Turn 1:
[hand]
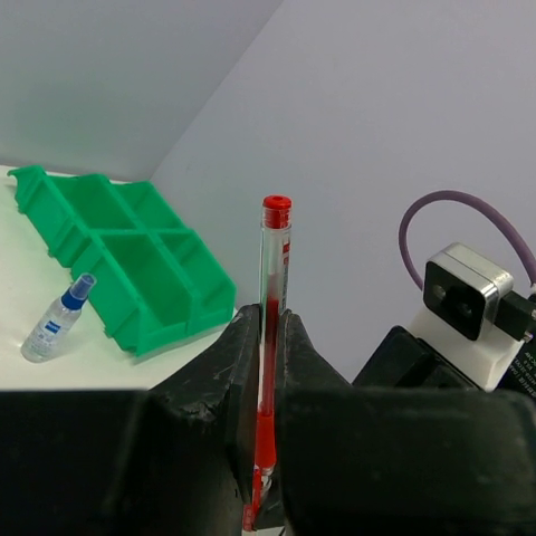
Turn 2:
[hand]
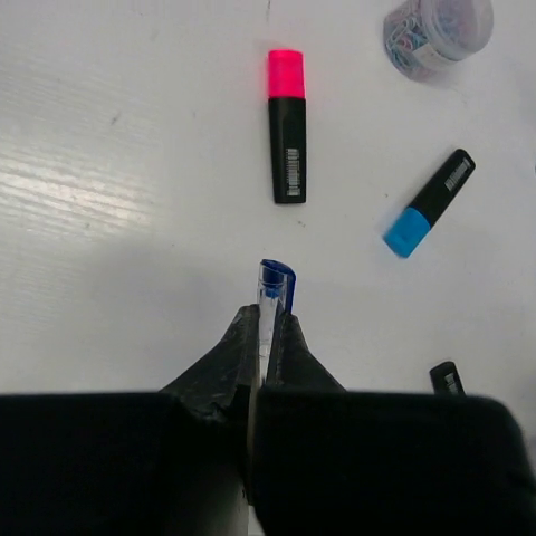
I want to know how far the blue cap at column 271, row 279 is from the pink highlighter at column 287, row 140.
The segment joining the blue cap at column 271, row 279 and the pink highlighter at column 287, row 140 has a length of 7.4 inches.

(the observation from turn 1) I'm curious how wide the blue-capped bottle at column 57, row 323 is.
A gripper closing on the blue-capped bottle at column 57, row 323 needs an opening of about 1.2 inches.

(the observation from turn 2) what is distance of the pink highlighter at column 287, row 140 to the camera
The depth of the pink highlighter at column 287, row 140 is 11.9 inches.

